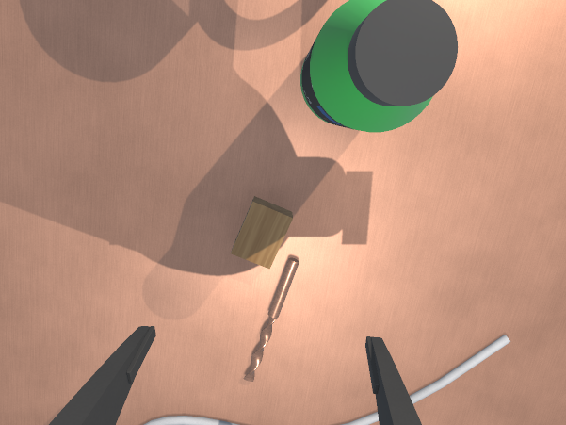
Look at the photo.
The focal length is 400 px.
Measured from the fingertips, the drill bit is 0.081 m away.
The distance from the camera to the block is 0.223 m.
With respect to the gripper tips, the lateral displacement of the bottle is 0.039 m right.
